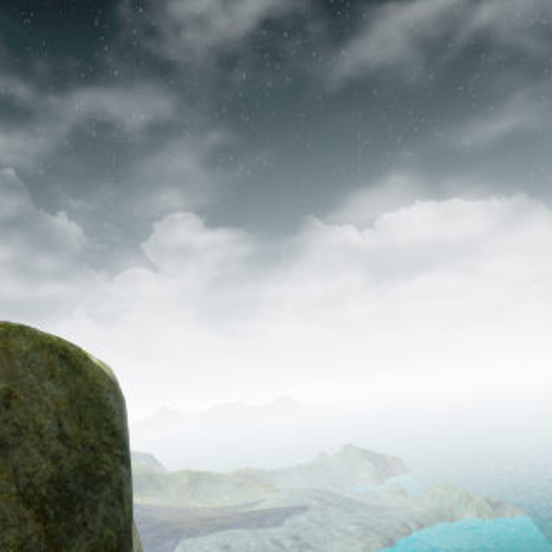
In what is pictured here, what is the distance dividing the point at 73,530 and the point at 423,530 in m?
67.8

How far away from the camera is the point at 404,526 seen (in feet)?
196

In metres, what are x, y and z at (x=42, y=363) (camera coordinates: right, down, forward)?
(-0.83, 0.32, 1.86)

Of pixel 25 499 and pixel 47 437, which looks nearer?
pixel 25 499

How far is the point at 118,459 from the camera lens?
6.35ft

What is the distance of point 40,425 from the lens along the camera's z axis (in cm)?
171

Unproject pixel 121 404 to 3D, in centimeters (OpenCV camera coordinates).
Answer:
(-63, 53, 214)

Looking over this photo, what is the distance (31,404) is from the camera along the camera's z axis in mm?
1723

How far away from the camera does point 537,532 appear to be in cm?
6163

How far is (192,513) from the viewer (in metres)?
67.9

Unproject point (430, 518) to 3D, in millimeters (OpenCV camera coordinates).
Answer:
(17460, 28202, 63286)

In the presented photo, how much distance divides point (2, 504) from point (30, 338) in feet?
1.99

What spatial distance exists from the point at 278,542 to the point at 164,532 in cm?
1211

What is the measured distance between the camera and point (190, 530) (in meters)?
55.1

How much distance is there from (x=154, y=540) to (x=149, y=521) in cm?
745

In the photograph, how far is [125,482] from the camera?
6.27 feet

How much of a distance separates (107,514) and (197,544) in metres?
57.0

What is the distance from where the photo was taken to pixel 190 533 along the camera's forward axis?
54194 mm

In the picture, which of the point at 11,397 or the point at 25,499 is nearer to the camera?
the point at 25,499

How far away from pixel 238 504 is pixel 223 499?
12.5ft
